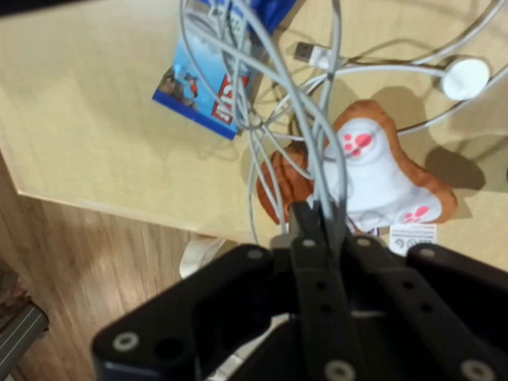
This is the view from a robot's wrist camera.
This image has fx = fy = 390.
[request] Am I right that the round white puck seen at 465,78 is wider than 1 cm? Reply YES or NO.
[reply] YES.
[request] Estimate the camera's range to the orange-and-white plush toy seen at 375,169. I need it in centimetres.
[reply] 25.3 cm.
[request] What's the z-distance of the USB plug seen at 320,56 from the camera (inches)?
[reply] 10.8 in.
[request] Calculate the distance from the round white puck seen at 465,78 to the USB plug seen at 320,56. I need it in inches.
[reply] 3.8 in.
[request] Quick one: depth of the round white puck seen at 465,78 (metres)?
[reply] 0.257 m.
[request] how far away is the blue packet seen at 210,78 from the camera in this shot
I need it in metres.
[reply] 0.287 m.
